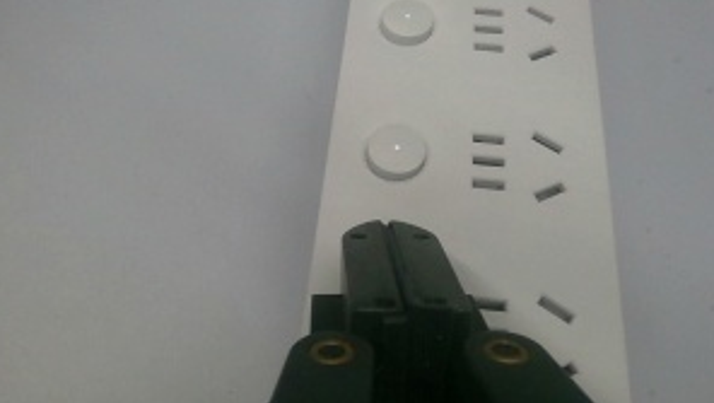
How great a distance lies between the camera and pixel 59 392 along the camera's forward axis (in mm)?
132

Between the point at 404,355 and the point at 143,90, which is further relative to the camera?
the point at 143,90

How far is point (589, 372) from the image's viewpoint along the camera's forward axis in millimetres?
109

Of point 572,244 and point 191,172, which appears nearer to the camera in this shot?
point 572,244

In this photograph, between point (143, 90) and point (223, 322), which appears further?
point (143, 90)

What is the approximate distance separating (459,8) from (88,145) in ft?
0.411

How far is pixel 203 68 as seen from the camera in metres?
0.185

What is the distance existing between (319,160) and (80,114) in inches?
3.29

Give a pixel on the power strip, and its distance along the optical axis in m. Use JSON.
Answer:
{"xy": [457, 102], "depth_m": 0.146}

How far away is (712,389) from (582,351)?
0.055 meters

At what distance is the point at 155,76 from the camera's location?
0.601 feet

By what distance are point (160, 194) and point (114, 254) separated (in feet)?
0.076

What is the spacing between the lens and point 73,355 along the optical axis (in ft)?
0.447

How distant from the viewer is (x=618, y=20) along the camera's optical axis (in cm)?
20.2

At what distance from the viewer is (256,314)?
0.473ft

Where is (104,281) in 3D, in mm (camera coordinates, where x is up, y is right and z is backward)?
(-23, -73, -147)

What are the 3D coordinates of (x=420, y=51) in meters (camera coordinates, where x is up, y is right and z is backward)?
(0.043, 0.018, -0.155)

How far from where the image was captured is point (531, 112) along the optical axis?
0.145 meters
